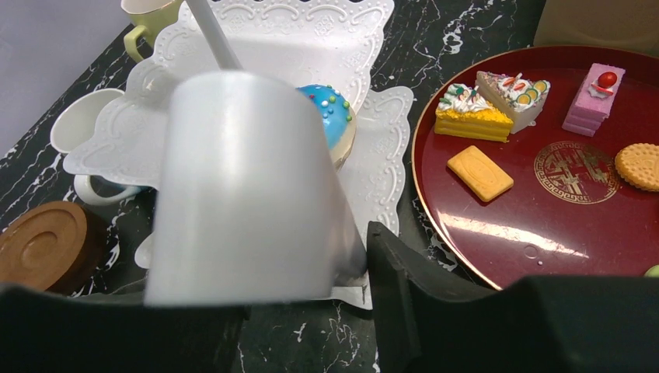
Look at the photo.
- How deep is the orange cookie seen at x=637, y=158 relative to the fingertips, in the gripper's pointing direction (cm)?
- around 12.5 cm
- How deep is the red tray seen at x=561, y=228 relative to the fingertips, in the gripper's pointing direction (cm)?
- around 7.4 cm
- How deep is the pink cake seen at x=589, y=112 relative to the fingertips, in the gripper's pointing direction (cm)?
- around 16.7 cm
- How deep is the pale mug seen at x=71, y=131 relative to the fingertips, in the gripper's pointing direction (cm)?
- around 19.8 cm
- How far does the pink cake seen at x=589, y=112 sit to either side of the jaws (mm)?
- 249 mm right
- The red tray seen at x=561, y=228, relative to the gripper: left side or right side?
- right
